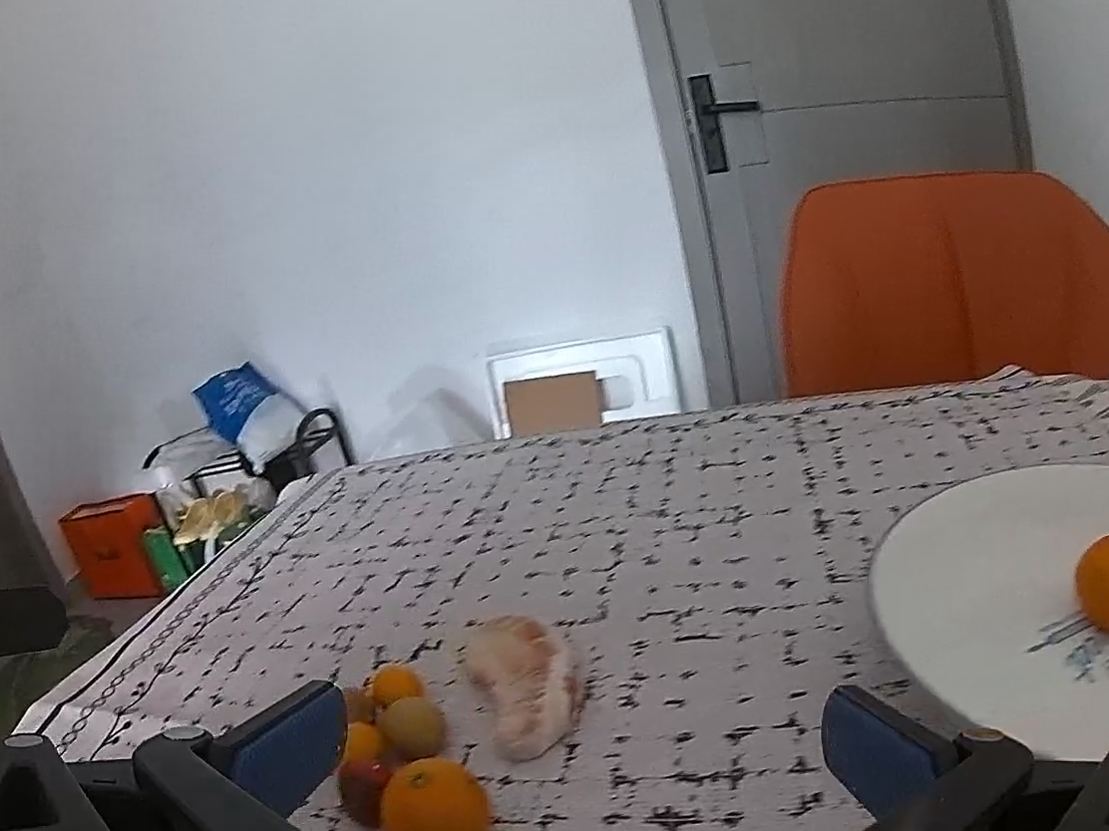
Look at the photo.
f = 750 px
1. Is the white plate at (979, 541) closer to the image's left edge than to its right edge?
No.
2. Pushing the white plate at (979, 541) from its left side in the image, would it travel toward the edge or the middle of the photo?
The edge.
